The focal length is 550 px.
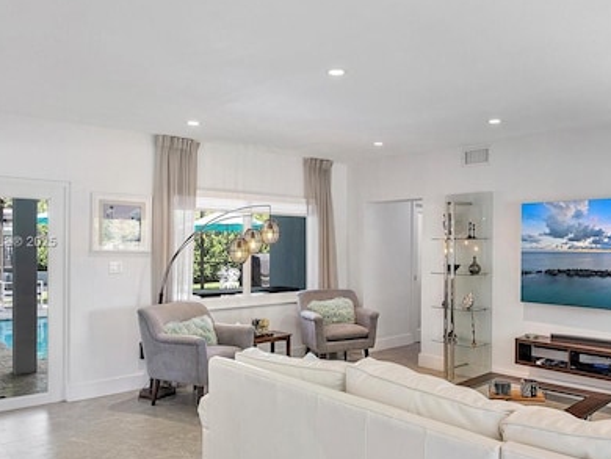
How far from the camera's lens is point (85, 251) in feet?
18.0

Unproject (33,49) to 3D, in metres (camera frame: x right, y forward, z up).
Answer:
(-1.60, 3.45, 1.07)

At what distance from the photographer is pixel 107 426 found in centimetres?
449

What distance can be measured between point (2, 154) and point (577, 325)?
5.51 meters

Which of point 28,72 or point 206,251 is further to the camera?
point 206,251

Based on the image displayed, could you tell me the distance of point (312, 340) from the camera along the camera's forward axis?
6.29 metres

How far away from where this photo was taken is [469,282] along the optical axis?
5896 mm

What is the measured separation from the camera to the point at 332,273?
724 cm

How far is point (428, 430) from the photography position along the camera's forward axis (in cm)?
164

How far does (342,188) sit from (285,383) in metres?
5.52

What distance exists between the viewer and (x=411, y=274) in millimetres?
8063

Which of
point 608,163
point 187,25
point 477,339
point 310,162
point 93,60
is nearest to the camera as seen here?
point 187,25

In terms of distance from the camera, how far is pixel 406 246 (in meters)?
8.01

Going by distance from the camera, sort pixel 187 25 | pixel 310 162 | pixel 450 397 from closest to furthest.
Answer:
1. pixel 450 397
2. pixel 187 25
3. pixel 310 162

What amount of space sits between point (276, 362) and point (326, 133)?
11.7 feet

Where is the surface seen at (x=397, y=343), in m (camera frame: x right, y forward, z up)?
(1.35, 7.80, -1.67)

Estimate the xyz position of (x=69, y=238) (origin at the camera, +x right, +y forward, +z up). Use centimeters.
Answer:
(-220, 540, -10)

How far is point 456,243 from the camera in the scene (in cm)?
597

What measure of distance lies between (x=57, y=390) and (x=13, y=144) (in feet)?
7.47

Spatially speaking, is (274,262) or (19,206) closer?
(19,206)

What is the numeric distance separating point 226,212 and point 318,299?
5.07 feet

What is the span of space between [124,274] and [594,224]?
4607 mm
